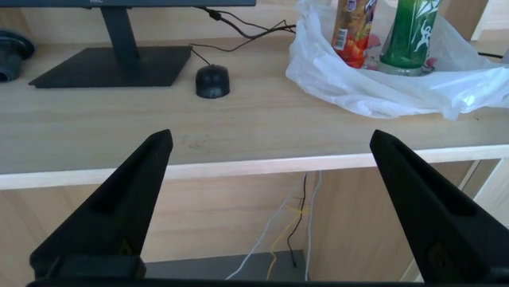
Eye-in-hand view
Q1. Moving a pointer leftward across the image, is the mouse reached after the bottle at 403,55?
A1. Yes

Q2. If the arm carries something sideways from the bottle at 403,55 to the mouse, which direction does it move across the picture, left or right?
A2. Left

